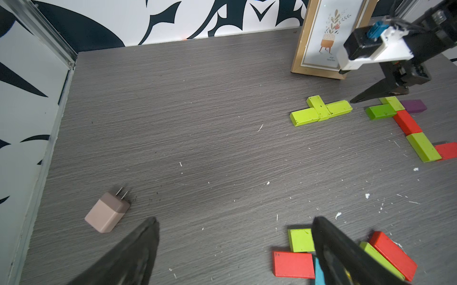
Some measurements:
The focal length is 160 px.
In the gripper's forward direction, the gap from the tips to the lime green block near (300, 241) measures 9 cm.
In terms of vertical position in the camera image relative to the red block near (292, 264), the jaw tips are further up.
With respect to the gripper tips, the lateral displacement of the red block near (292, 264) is 9 cm to the right.
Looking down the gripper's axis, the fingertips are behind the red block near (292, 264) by 7 cm.
